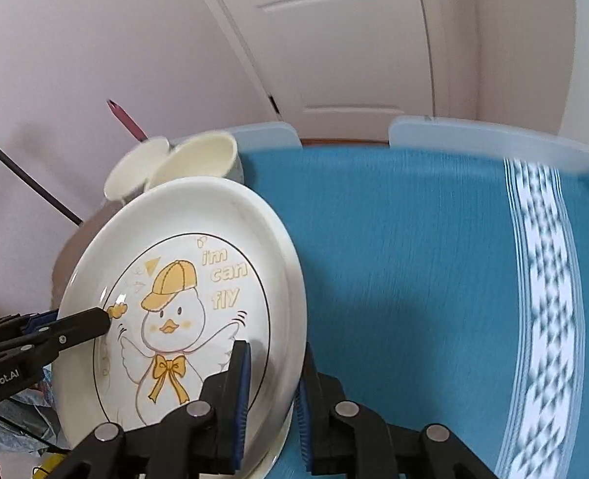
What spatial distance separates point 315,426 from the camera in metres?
0.067

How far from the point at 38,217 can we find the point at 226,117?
2.511ft

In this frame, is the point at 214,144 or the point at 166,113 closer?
the point at 214,144

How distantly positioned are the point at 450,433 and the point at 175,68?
41.31 inches

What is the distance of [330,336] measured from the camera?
195 millimetres

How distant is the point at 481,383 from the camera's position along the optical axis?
0.145 meters

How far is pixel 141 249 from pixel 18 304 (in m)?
0.631

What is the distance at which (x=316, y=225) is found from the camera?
0.817 feet

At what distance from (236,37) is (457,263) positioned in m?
1.178

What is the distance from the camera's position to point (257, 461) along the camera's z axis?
0.251ft

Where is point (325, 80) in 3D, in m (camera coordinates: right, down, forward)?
(0.134, -0.637, 1.078)

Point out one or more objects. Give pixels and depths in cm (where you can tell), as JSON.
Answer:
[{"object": "blue tablecloth", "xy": [414, 260], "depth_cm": 20.6}, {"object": "white patterned band", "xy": [541, 284]}, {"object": "white door", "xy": [341, 30], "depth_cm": 85.8}]

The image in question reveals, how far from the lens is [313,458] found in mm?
58

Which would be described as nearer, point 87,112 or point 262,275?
point 262,275

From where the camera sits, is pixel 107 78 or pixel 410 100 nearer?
pixel 107 78

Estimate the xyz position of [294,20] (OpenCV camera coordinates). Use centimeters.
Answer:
(2.2, -79.2, 87.2)

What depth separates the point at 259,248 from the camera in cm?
12.8

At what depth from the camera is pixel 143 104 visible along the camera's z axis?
73.2cm
